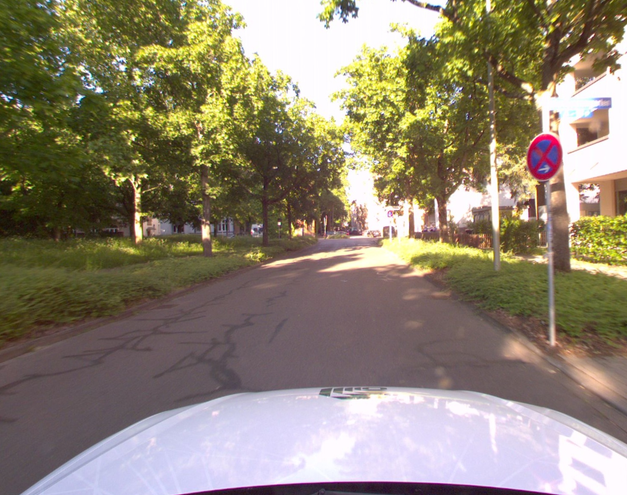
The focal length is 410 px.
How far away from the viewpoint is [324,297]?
9670mm

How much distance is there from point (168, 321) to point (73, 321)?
61.4 inches

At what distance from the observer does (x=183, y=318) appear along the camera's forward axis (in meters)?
8.25

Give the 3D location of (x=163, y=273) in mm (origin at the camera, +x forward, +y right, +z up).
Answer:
(13281, -4552, -771)

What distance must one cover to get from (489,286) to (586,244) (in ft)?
27.3

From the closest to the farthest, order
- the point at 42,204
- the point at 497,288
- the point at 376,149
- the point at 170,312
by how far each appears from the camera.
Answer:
the point at 497,288 → the point at 170,312 → the point at 376,149 → the point at 42,204

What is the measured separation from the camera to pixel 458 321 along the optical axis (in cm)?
681

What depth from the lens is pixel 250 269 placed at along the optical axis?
18907 mm

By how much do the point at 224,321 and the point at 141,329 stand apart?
1.41 meters

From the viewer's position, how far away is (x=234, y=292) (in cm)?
1145

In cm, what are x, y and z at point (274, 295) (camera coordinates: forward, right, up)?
(1057, -93, -117)

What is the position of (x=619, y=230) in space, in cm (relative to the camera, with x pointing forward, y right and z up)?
(1149, 907, 50)

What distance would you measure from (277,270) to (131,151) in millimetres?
7078

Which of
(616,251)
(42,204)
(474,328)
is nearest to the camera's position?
(474,328)

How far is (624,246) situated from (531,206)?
2520cm

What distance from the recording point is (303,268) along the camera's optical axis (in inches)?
705

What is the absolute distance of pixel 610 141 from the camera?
17.7 m

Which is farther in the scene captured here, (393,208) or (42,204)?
(393,208)

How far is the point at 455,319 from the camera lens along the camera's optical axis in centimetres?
692

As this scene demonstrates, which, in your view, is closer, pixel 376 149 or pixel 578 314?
pixel 578 314

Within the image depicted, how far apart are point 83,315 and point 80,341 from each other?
4.67 ft

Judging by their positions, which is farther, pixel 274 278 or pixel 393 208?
pixel 393 208

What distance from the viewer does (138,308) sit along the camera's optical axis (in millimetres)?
9459
